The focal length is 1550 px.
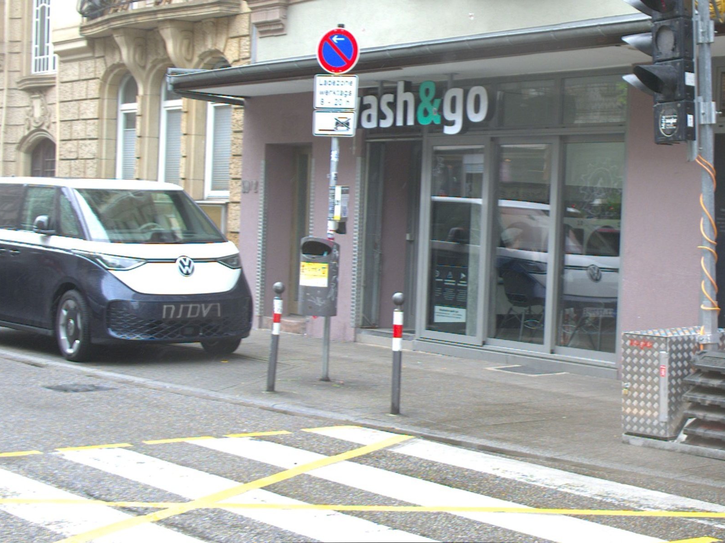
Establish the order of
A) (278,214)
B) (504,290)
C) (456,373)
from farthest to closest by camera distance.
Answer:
(278,214), (504,290), (456,373)

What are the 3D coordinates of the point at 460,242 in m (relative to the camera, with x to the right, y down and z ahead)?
(1.25, -0.37, 19.73)

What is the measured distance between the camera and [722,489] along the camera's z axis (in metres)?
9.45

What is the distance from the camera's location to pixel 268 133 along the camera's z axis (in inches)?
790

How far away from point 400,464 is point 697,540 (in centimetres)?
270

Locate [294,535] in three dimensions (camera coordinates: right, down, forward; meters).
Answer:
(-0.34, 1.31, 7.79)

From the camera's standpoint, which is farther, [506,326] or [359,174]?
[359,174]

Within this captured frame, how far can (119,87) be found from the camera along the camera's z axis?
2422 centimetres

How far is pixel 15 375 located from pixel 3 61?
46.4ft

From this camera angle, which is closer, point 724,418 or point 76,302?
point 724,418

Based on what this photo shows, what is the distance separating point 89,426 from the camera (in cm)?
1153

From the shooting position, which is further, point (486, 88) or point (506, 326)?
point (506, 326)

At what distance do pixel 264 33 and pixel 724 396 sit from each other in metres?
11.6

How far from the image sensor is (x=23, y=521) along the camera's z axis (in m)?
7.97

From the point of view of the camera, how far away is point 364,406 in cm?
1276

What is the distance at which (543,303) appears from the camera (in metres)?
18.7

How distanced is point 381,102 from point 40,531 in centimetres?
1003

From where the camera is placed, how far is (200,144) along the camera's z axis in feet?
72.1

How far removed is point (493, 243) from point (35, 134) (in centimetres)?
1307

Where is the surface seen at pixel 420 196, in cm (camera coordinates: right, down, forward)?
(69, -89, 1849)

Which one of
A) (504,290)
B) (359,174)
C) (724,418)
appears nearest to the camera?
(724,418)

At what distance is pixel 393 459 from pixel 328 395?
3459mm

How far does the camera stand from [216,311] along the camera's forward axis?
1588cm
